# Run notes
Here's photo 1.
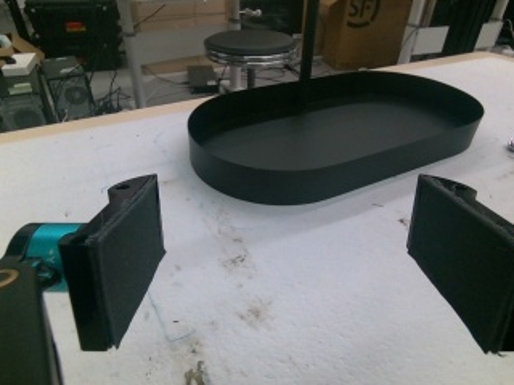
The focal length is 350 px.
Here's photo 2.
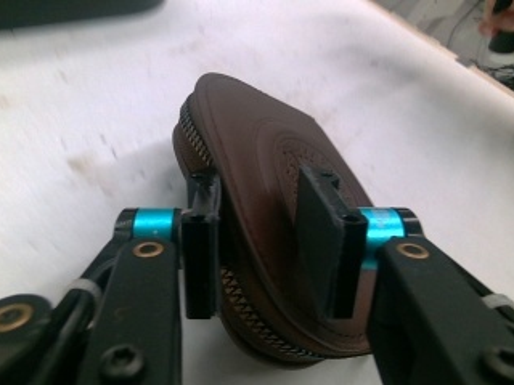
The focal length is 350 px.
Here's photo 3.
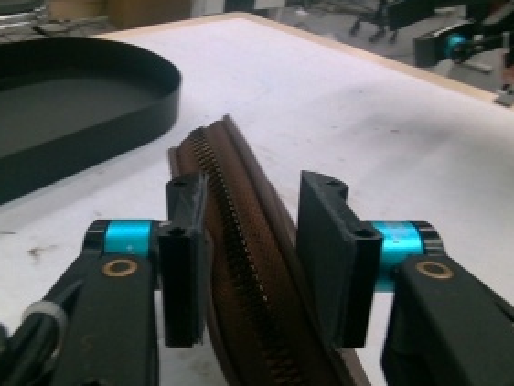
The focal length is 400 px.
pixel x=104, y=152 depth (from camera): 10.0 inches
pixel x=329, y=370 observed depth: 3.8 inches
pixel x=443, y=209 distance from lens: 11.5 inches
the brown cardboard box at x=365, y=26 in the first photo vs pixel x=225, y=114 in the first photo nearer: pixel x=225, y=114 in the first photo
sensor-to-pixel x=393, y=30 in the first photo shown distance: 91.5 inches
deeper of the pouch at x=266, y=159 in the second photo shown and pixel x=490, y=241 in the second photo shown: pixel x=490, y=241 in the second photo shown
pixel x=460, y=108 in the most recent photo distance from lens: 18.1 inches
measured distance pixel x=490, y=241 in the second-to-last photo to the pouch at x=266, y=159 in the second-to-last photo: 6.7 inches
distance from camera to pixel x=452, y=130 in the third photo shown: 16.0 inches
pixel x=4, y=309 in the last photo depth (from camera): 6.4 inches
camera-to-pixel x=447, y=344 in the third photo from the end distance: 6.7 inches
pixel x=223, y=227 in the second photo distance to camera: 3.8 inches
